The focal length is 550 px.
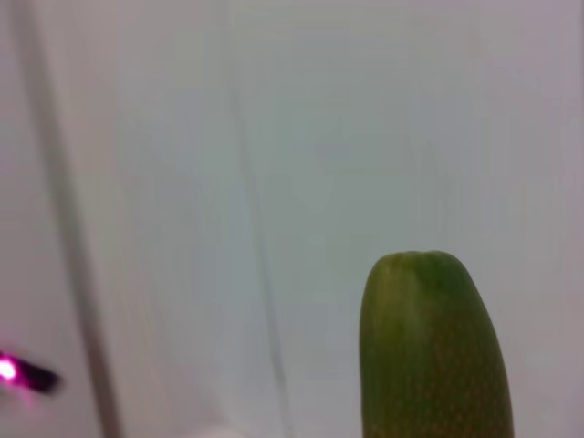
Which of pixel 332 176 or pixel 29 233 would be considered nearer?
pixel 332 176

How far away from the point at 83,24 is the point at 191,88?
258mm

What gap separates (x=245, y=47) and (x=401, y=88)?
172mm

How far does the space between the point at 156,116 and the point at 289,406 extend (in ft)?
1.152

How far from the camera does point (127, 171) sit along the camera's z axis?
72.3 centimetres

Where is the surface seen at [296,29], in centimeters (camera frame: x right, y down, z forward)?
(-0.2, -15.0, 43.5)

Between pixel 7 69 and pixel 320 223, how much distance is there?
65.7cm

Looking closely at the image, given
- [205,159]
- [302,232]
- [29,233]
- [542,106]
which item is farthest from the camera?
[29,233]

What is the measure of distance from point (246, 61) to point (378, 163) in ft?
0.546

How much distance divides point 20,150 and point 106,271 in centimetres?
23.6

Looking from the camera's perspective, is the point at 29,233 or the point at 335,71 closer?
the point at 335,71

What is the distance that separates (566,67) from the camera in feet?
0.974

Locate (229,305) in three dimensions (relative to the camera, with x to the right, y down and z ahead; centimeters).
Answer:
(-7.6, 9.3, 60.8)

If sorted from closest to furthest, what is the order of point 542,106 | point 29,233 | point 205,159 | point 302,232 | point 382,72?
1. point 542,106
2. point 382,72
3. point 302,232
4. point 205,159
5. point 29,233

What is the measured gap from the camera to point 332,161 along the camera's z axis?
1.438 ft

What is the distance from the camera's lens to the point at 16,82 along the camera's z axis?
87.0 cm

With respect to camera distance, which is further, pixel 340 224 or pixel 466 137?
pixel 340 224

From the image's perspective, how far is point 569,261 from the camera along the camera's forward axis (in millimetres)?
318

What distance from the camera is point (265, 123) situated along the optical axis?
49.0 cm

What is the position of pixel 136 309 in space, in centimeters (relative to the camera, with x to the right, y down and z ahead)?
(-23.5, 12.9, 80.5)

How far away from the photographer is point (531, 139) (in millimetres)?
318

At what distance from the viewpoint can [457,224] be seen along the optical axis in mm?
366

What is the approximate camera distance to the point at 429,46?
35.2cm
